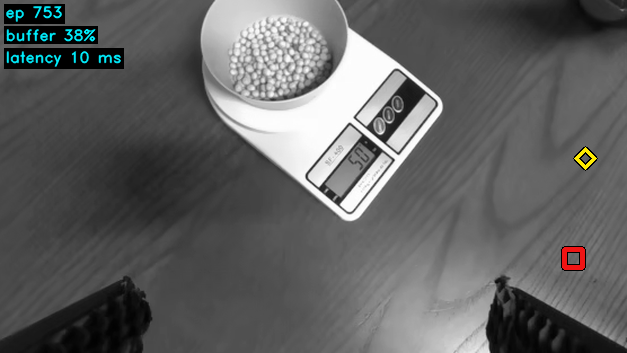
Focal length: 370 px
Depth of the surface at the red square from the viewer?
34 centimetres

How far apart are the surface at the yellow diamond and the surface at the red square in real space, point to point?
10 centimetres

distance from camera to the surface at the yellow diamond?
36 centimetres

